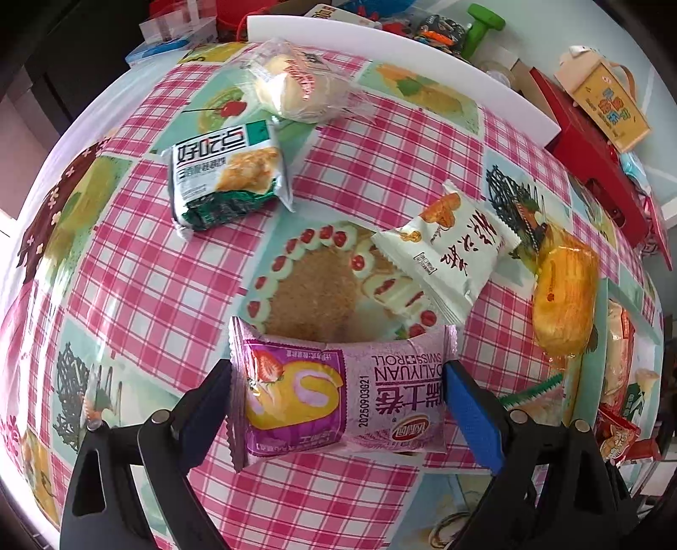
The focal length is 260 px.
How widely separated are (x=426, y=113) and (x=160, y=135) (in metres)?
0.215

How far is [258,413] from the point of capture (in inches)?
3.36

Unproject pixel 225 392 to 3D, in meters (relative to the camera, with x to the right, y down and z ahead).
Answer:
(-0.044, 0.041, 0.091)

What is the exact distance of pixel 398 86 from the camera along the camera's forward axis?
0.567 feet

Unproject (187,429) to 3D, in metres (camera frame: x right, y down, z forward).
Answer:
(-0.047, 0.043, 0.063)

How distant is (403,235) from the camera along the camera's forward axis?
12.8 centimetres

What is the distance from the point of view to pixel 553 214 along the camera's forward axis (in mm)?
172

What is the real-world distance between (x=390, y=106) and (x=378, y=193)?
91 mm

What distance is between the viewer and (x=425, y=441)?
0.324 feet

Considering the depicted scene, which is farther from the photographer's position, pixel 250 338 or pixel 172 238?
pixel 172 238

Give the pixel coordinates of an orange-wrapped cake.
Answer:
[565,291]

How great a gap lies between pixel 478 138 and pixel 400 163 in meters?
0.093

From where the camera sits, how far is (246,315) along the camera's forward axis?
12.3 centimetres

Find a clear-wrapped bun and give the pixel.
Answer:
[296,86]

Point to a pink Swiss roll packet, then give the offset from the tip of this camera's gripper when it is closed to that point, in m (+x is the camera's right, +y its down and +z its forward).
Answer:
[343, 394], offset (0.002, 0.002, -0.042)

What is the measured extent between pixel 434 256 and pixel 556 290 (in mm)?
96

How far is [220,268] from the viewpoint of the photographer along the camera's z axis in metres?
0.126

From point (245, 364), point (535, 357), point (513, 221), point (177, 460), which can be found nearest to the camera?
point (177, 460)

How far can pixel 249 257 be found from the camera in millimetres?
130

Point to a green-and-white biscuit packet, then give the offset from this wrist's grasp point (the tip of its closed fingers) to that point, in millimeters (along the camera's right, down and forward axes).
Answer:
(227, 177), offset (-53, -90, -21)

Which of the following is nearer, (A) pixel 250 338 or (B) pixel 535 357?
(A) pixel 250 338
